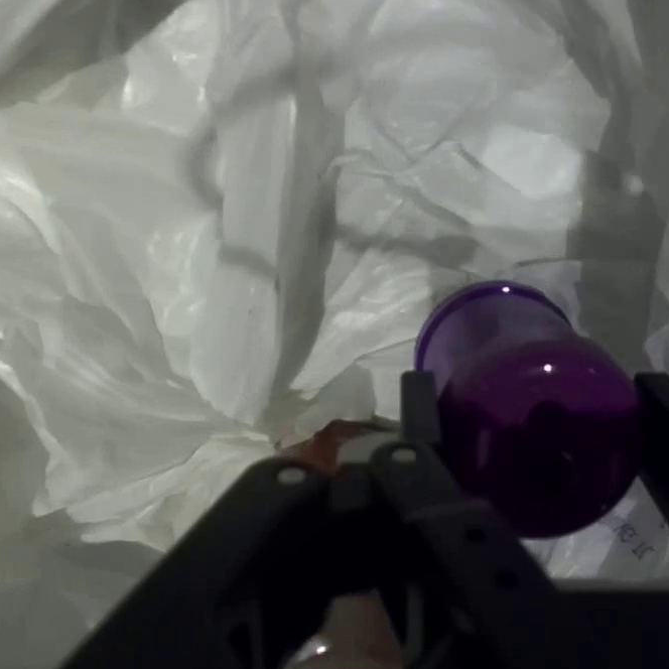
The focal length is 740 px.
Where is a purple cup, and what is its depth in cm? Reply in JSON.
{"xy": [542, 427], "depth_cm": 15.0}
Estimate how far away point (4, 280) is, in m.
0.189
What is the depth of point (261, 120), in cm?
18.5
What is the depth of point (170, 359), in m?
0.211
